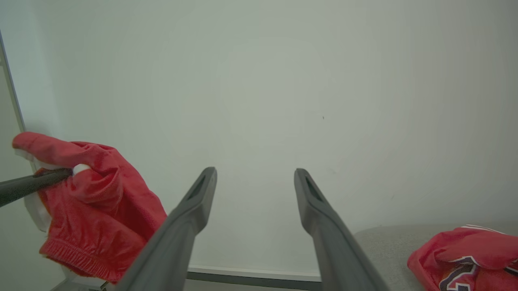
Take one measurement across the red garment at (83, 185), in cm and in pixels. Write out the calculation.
Physical size: about 11.0 cm
Endpoints: (48, 233), (112, 148)
Size in the image = sqrt((112 - 48)^2 + (233 - 148)^2) = 106 px
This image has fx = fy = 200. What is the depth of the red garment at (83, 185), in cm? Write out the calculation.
Distance = focal length * physical size / size in the image = 200 * 11.0 / 106 = 20.8 cm
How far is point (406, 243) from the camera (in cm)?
36.9
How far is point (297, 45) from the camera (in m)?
0.514
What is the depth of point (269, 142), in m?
0.597
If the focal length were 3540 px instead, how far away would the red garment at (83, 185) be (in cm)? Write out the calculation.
Distance = focal length * physical size / size in the image = 3540 * 11.0 / 106 = 367.4 cm
